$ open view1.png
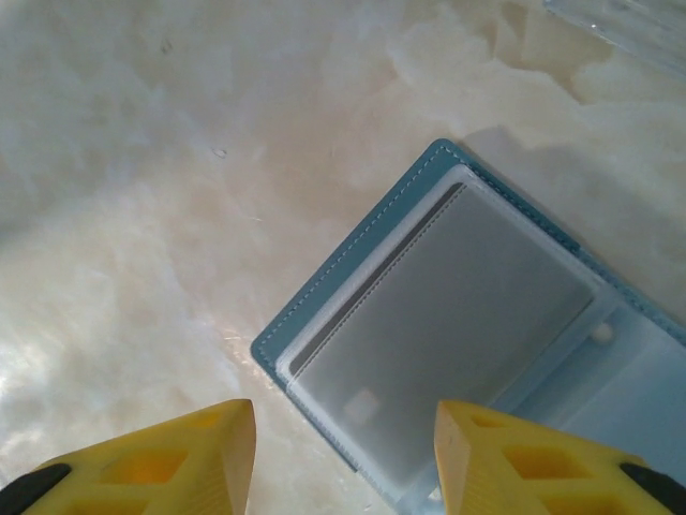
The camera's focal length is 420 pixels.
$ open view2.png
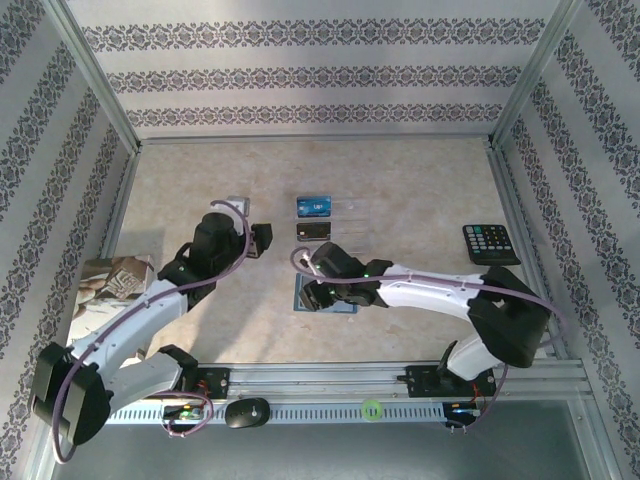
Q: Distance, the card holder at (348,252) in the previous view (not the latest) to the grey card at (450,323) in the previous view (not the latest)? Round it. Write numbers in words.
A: Four centimetres.
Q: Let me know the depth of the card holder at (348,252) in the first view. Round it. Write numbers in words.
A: Fifteen centimetres.
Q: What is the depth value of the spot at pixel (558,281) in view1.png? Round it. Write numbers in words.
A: Thirteen centimetres.
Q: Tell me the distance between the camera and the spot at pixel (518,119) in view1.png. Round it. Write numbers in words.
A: Fourteen centimetres.
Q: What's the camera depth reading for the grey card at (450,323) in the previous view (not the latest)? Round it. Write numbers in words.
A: Fourteen centimetres.
